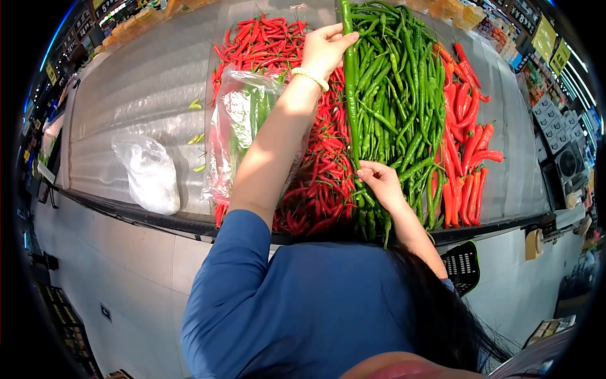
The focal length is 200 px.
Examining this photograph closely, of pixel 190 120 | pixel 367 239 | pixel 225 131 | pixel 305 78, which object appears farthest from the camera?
pixel 190 120

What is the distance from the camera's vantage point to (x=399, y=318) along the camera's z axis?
0.524 feet

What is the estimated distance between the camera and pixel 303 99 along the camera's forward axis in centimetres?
25.3

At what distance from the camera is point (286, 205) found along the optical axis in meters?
0.45

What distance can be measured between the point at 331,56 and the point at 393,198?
0.894 ft

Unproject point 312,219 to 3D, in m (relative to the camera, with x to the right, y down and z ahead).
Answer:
(0.001, 0.085, 0.458)

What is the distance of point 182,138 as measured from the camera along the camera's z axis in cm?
50.9

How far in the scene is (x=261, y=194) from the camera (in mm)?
276

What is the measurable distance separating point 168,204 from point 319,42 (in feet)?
1.81

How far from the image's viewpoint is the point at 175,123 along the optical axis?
0.49 metres

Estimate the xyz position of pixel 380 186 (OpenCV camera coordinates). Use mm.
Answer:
(133, 5, 361)

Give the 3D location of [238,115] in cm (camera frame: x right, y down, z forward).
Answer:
(-14.1, -13.1, 33.5)

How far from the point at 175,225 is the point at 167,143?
28.2 cm

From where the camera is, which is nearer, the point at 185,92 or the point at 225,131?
the point at 225,131

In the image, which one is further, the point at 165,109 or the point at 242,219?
the point at 165,109

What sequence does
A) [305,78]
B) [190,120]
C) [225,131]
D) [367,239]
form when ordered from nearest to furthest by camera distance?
[305,78] → [225,131] → [367,239] → [190,120]

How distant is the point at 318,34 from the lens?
8.94 inches

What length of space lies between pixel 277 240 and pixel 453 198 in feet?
1.88

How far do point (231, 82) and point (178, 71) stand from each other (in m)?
0.39

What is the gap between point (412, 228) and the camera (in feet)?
1.10

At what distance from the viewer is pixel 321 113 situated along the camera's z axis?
480 mm

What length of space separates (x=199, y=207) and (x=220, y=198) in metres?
0.21

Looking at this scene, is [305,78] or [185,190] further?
[185,190]
